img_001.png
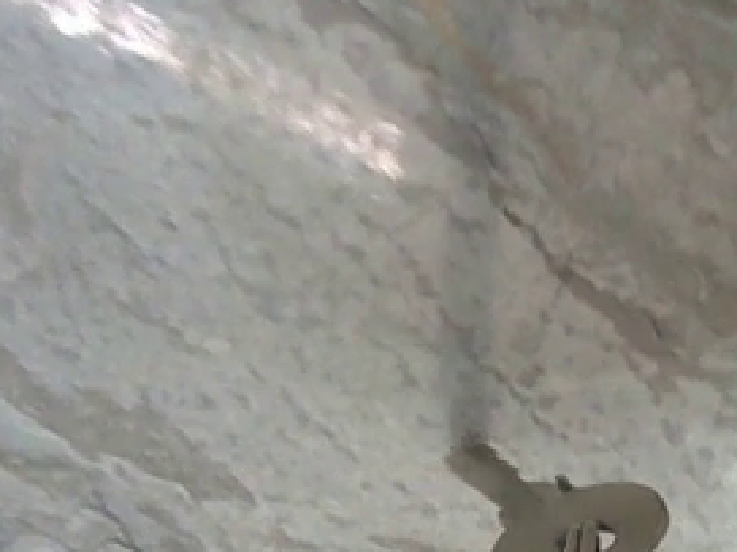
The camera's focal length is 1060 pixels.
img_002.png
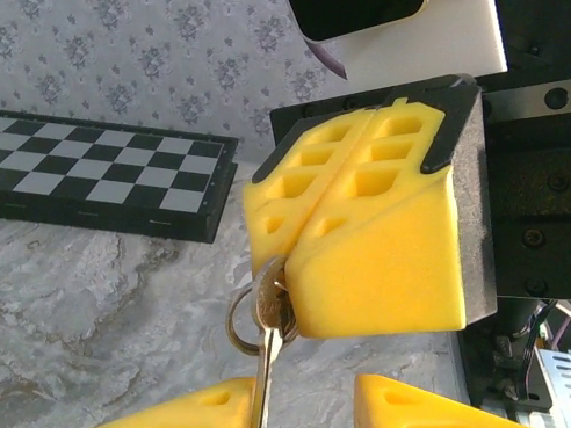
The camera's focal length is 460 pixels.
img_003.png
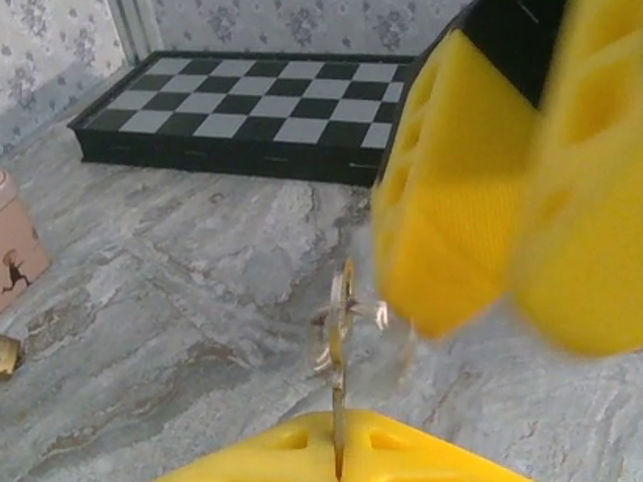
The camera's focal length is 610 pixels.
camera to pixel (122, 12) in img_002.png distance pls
0.655 m, roughly.

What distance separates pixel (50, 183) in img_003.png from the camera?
0.597 m from the camera.

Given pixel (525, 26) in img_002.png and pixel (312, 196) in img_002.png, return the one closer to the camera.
pixel (312, 196) in img_002.png

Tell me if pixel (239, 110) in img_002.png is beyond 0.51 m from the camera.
yes

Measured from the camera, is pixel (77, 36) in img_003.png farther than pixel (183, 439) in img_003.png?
yes

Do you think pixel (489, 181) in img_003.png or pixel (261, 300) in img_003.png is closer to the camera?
Pixel (489, 181) in img_003.png.

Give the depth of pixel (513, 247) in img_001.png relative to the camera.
Somewhere near 0.105 m.

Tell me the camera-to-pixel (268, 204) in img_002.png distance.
It's 0.101 m away.

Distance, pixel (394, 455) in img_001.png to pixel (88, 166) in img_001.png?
I'd say 0.044 m.

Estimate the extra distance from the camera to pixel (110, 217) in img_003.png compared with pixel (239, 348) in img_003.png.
Close to 0.132 m.

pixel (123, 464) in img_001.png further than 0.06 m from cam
yes

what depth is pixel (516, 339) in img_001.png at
0.109 m or so.

